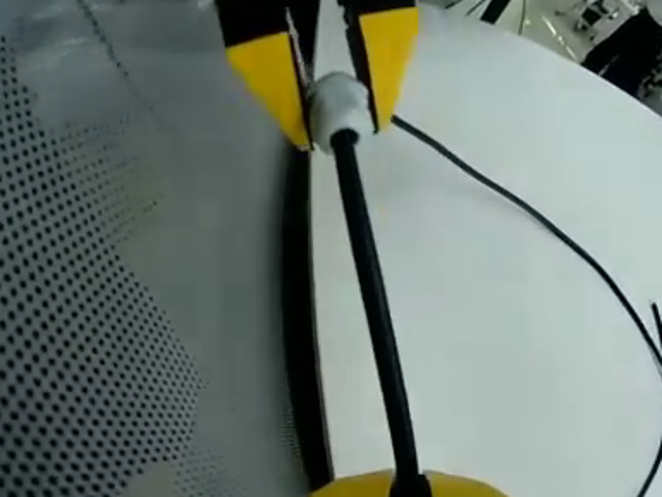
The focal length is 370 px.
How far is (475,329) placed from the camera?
9.66 inches

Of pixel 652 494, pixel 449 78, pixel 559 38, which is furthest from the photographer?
pixel 559 38

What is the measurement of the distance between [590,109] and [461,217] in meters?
0.423

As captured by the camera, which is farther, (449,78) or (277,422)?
(449,78)

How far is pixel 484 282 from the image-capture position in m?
0.265

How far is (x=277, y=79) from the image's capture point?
114mm

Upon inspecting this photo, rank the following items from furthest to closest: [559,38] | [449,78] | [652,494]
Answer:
[559,38] → [449,78] → [652,494]

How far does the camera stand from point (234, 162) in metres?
0.275

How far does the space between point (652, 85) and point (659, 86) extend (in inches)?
3.98

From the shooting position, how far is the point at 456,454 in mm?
200

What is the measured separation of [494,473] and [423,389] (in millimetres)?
82

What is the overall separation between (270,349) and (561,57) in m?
0.725

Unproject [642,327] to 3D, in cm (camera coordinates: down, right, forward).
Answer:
(7.4, 33.3, 28.0)

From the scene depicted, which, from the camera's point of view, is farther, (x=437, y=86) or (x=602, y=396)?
(x=437, y=86)

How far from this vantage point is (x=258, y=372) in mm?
212

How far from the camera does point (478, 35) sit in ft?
1.564

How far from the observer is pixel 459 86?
1.262ft

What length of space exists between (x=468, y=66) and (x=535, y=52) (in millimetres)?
231

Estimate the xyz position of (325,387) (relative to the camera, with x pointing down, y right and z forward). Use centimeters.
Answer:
(8.4, -0.5, 21.0)

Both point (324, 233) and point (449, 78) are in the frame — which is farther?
point (449, 78)

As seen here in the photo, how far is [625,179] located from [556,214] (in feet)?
0.723

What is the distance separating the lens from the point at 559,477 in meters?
0.198

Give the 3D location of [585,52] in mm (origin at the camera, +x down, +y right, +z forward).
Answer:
(-2324, 2504, 2826)
